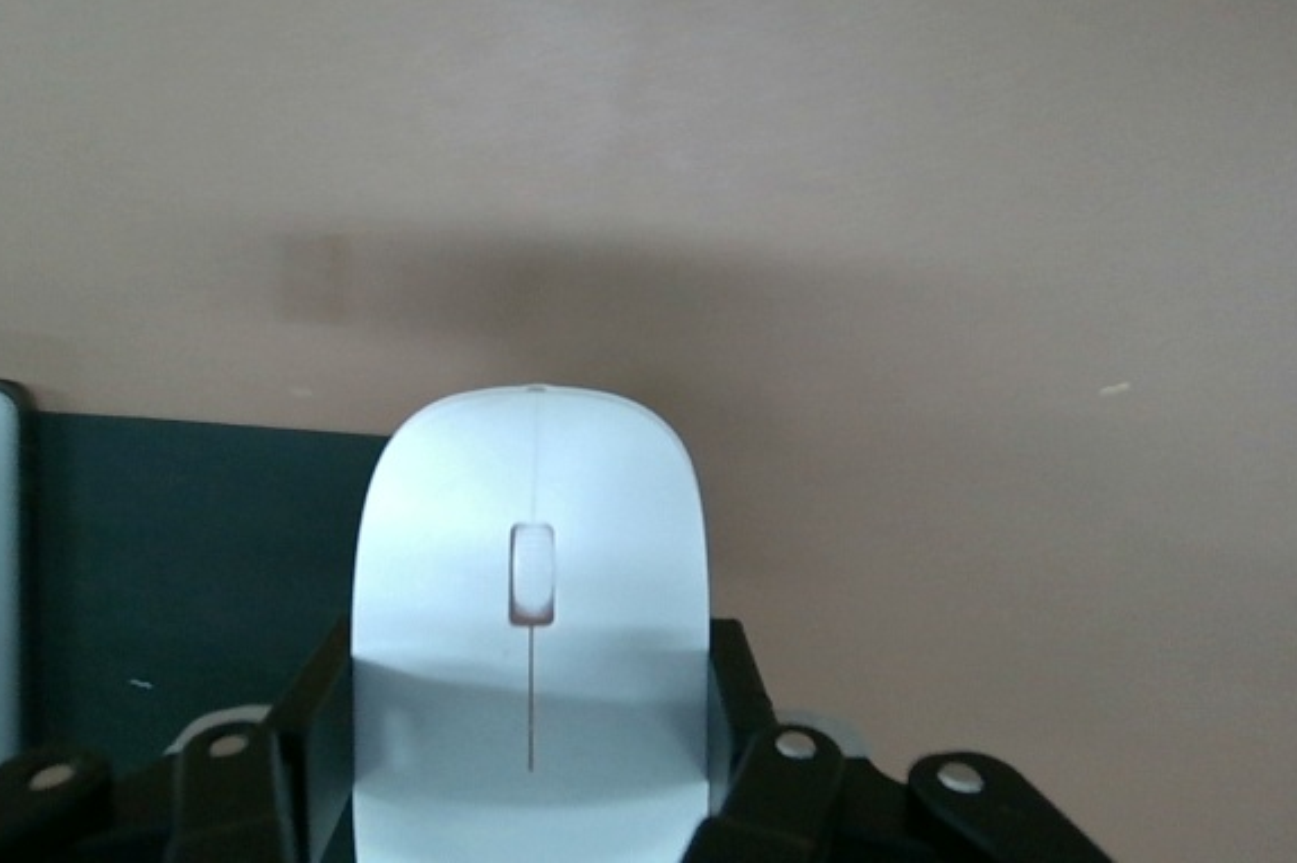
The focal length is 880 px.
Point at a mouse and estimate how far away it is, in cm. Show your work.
Location: (529, 579)
Edge pixels: (353, 623), (708, 623)
Size in the image = 708 - 353 = 355 px
Real size ≈ 5.6 cm
Depth = focal length × real size / size in the image = 880 × 5.6 / 355 = 13.9 cm
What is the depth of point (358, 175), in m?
0.278
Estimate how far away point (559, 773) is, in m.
0.131
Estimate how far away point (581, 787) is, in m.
0.131
